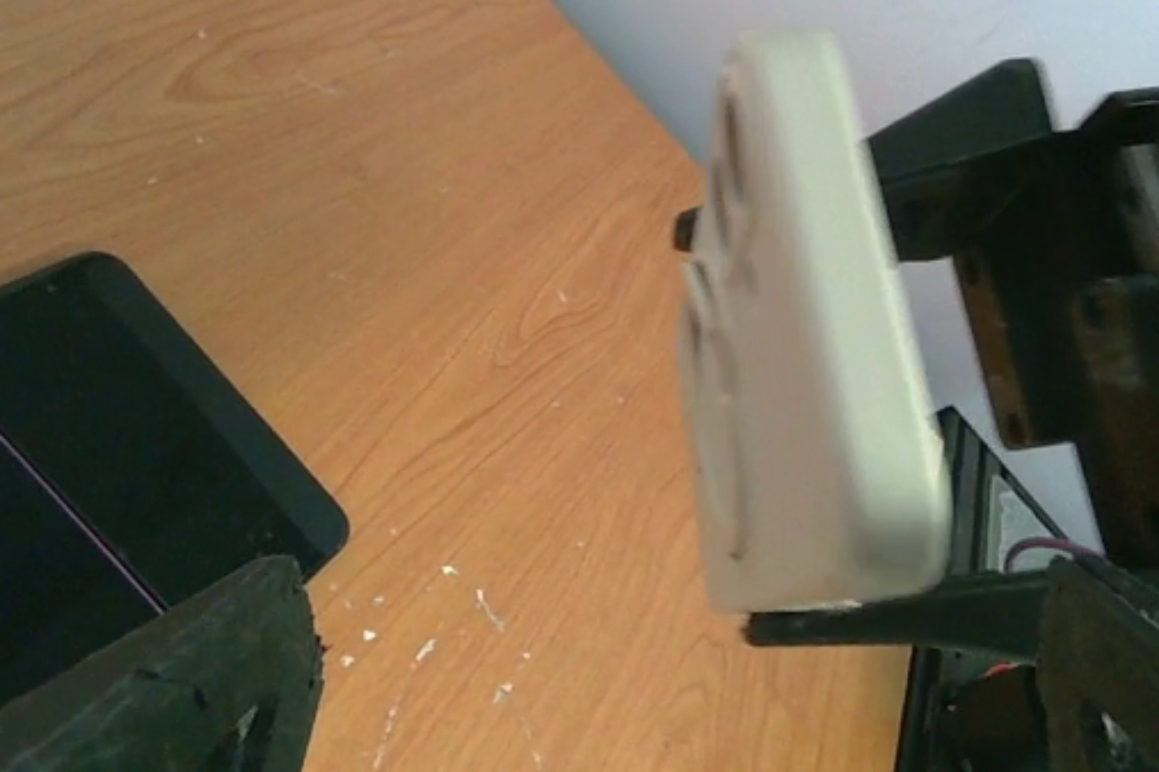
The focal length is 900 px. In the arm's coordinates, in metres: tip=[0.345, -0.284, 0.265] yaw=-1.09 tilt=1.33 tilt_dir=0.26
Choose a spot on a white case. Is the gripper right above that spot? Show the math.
White case: pixel (819, 455)
Spot straight below the gripper: below the picture
Error right in the picture ≈ 0.012 m
Error up in the picture ≈ 0.019 m
Picture right, in the arm's axes = (cos(yaw), sin(yaw)) = (cos(-1.09), sin(-1.09)) = (0.462, -0.887)
Picture up, in the arm's axes = (-sin(yaw), cos(yaw)) = (0.887, 0.462)
Move = error right × picture right + error up × picture up = 0.012 × (0.462, -0.887) + 0.019 × (0.887, 0.462) = (0.022, -0.002) m
New position = tip + move = (0.345, -0.284) + (0.022, -0.002) = (0.367, -0.286) m
Length of the move = √(0.022² + (-0.002)²) = 0.022 m
Lined up (within 0.02 m)? 0.022 ≥ 0.02, so no
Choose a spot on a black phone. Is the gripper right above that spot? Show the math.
Black phone: pixel (113, 478)
Spot straight below the gripper: below the picture
Error right in the picture ≈ -0.036 m
Error up in the picture ≈ 0.125 m
Picture right, in the arm's axes = (cos(yaw), sin(yaw)) = (cos(-1.09), sin(-1.09)) = (0.462, -0.887)
Picture up, in the arm's axes = (-sin(yaw), cos(yaw)) = (0.887, 0.462)
Move = error right × picture right + error up × picture up = -0.036 × (0.462, -0.887) + 0.125 × (0.887, 0.462) = (0.094, 0.090) m
New position = tip + move = (0.345, -0.284) + (0.094, 0.090) = (0.439, -0.194) m
Length of the move = √(0.094² + 0.090²) = 0.130 m
Lined up (within 0.02 m)? 0.130 ≥ 0.02, so no
